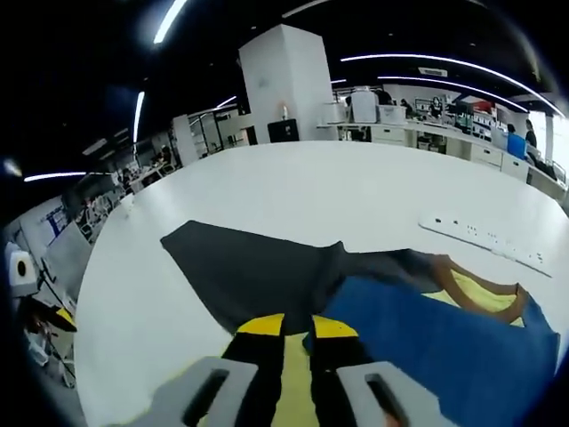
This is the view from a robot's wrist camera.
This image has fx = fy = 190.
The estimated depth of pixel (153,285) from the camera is 21 cm.
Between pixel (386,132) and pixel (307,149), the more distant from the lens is pixel (386,132).
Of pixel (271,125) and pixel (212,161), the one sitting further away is pixel (271,125).
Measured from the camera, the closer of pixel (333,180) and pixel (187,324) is pixel (187,324).
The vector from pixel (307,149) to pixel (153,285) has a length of 73 cm.
